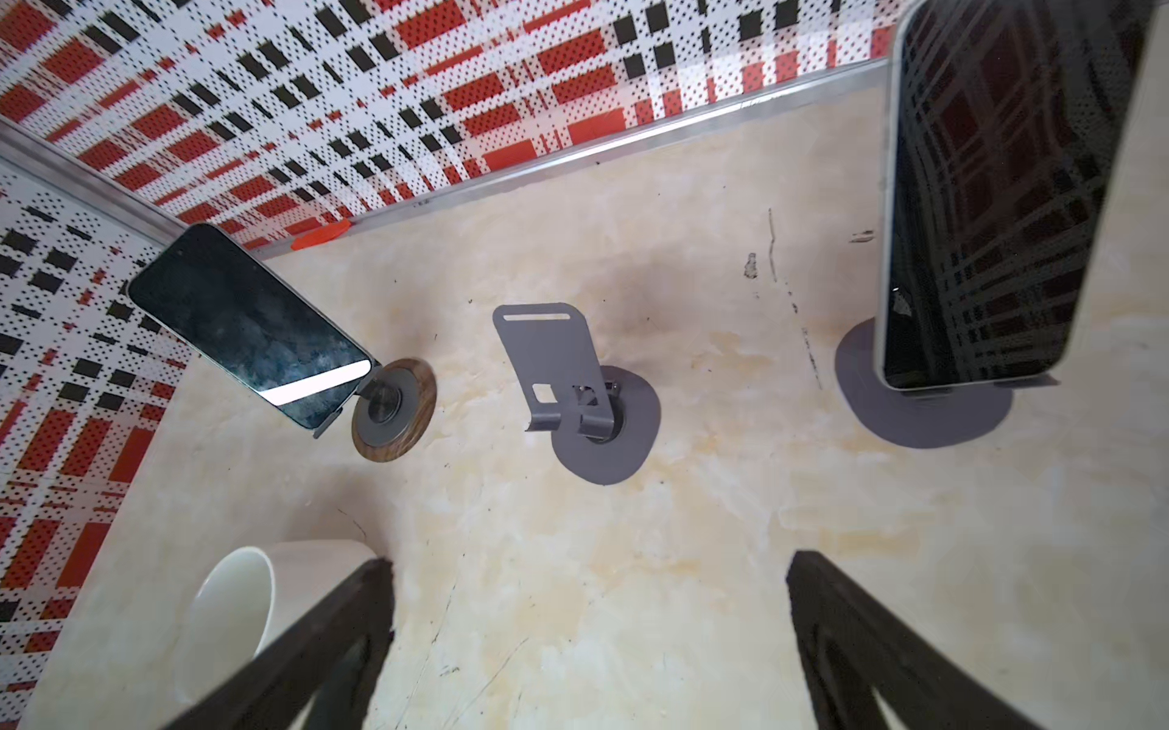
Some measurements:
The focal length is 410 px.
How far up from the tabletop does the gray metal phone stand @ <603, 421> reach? It stands 0.115 meters high.
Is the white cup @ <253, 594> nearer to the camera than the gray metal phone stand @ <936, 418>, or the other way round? That's the gray metal phone stand.
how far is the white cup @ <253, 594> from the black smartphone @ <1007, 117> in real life roughly 0.478 meters
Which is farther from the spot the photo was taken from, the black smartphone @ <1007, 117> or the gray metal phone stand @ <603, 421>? Looks like the gray metal phone stand.
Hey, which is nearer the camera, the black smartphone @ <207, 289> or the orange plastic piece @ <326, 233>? The closer one is the black smartphone.
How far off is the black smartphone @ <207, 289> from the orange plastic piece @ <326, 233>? I'd say 0.347 meters.
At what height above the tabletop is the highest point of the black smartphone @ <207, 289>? It reaches 0.173 meters.
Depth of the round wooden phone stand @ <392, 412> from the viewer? Looks like 0.374 meters.
